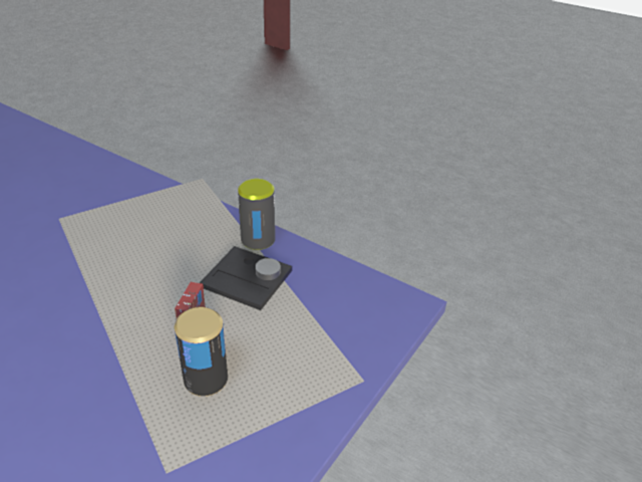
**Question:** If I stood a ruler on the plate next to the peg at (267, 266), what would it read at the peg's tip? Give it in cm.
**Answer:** 1.3

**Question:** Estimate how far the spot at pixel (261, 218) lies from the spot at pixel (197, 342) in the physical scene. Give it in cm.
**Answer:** 34.3

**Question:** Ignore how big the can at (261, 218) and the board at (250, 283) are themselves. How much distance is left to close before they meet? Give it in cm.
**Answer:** 1.4

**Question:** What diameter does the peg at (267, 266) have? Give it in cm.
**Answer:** 4.3

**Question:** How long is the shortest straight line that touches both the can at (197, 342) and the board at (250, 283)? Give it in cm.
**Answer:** 12.9

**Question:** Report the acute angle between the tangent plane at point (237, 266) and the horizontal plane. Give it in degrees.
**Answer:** 0

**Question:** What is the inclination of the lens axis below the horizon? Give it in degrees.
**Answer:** 39

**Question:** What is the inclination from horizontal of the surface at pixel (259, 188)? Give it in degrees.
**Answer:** 0

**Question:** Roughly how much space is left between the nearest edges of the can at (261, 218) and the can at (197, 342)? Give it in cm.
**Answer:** 27.2

